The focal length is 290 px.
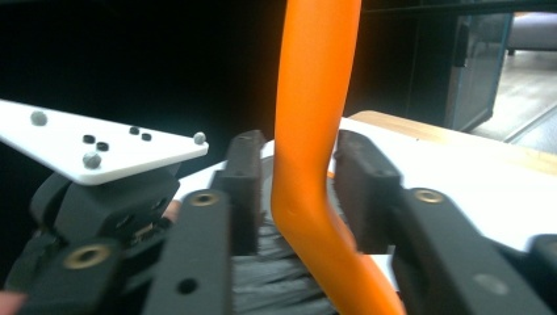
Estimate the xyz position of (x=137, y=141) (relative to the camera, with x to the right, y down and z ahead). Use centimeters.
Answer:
(-6.5, -0.8, 13.2)

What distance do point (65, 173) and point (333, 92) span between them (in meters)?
0.098

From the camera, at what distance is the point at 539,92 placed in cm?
225.6

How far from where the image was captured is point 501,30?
60.05 inches

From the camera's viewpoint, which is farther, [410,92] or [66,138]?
[410,92]

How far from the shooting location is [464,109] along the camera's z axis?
1.534 metres

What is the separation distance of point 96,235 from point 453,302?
0.127 meters

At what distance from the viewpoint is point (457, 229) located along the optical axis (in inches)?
2.38

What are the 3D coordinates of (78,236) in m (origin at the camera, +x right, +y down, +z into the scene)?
(-0.082, 0.033, 0.117)

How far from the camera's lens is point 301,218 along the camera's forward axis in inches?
3.71

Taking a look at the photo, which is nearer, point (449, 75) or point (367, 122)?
point (367, 122)

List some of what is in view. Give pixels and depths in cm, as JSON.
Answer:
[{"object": "handle", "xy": [313, 99], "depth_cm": 8.7}]

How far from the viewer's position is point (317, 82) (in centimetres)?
8.5

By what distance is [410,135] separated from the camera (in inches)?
20.11

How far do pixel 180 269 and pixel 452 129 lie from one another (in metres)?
1.744

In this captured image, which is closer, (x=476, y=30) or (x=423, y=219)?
(x=423, y=219)

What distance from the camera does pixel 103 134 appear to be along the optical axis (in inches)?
5.01

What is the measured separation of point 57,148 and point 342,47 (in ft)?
0.362
